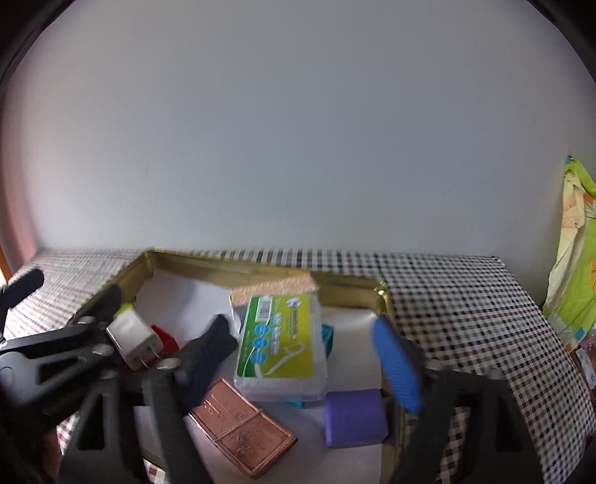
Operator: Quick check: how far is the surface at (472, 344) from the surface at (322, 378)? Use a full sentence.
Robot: As the crow flies, the surface at (472, 344) to the surface at (322, 378) is 195 mm.
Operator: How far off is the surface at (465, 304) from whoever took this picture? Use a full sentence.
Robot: The camera sees the surface at (465, 304) at a depth of 241 mm.
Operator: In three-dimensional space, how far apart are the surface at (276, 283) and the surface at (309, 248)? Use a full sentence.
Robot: The estimated distance from the surface at (309, 248) to the surface at (276, 283) is 137 mm.
